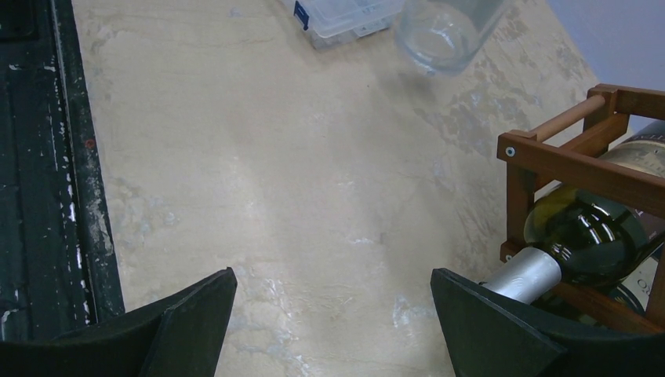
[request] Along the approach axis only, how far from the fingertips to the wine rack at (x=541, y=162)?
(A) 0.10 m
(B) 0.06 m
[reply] (A)
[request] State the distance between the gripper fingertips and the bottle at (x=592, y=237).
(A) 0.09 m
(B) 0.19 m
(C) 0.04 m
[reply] (B)
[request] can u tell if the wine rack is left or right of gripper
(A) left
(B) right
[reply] (B)
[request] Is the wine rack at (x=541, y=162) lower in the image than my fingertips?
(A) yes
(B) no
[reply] (B)
